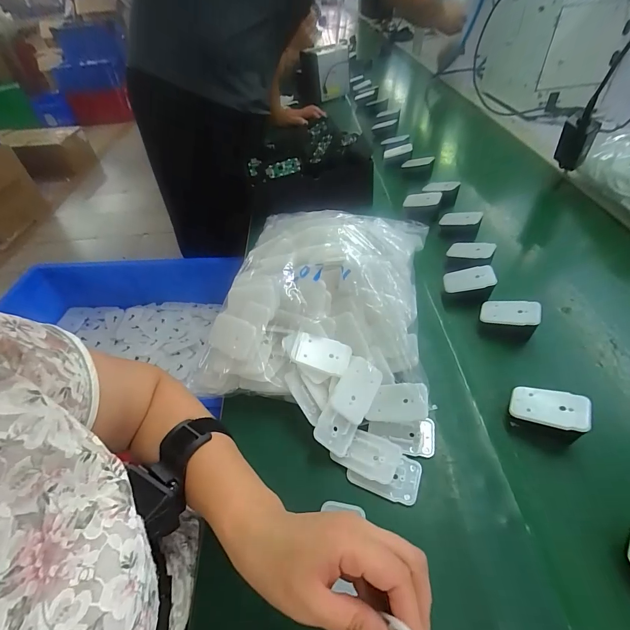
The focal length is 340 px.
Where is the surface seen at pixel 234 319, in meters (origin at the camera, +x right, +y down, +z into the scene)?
(-0.098, 0.005, 0.417)

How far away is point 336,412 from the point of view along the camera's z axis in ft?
1.203

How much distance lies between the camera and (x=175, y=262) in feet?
2.604

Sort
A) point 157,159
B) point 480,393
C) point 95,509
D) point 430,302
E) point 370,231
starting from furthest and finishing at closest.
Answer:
1. point 157,159
2. point 430,302
3. point 370,231
4. point 480,393
5. point 95,509

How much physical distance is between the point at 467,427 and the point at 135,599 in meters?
0.322

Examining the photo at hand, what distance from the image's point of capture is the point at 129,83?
0.673 metres

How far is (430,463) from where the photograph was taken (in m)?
0.351

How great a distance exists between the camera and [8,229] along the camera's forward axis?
5.652ft

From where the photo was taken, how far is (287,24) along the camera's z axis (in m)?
0.567

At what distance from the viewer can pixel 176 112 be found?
663mm

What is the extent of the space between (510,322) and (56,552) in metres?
0.477

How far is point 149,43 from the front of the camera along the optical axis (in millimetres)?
948

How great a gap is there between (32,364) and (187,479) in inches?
5.56

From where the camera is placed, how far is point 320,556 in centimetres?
20.5

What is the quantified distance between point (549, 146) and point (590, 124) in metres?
0.418

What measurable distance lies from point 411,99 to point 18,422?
1.643 m

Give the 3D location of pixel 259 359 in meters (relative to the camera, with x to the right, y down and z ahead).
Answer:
(-0.064, 0.051, 0.391)

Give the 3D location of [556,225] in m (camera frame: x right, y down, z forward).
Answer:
(0.499, -0.185, 0.705)

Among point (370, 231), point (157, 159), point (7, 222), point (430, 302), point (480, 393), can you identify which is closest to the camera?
point (480, 393)

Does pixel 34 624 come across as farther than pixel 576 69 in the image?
No

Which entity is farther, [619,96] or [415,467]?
[619,96]

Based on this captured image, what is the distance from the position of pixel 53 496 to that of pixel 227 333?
0.246 metres

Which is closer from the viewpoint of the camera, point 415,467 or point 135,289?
point 415,467
